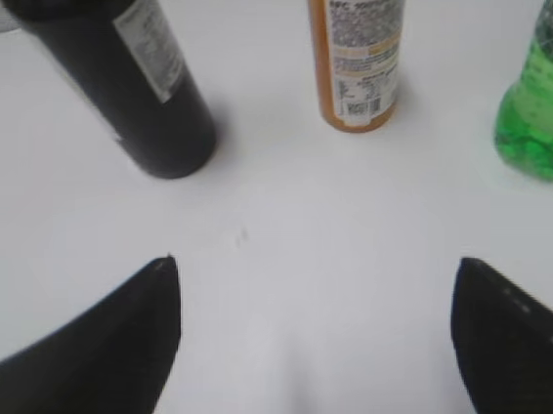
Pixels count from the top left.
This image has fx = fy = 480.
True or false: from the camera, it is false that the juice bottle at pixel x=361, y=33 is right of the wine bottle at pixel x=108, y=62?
false

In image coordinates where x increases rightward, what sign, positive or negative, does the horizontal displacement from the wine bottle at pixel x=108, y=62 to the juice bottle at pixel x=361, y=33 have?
positive

